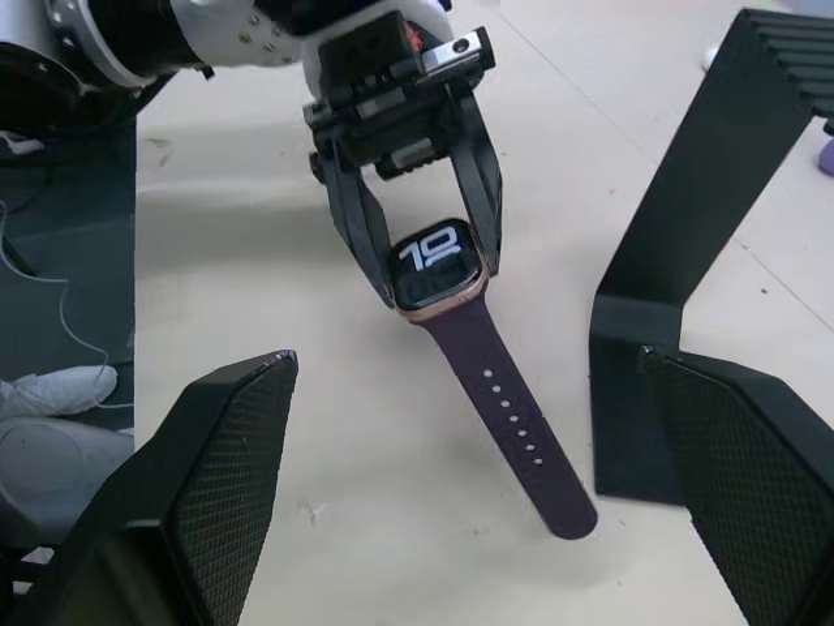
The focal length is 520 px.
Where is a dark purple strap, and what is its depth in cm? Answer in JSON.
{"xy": [464, 333], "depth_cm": 18.0}
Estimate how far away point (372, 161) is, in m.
0.213
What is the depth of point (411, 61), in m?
0.188
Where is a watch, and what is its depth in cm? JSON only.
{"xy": [438, 266], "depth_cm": 18.2}
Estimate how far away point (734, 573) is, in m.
0.074
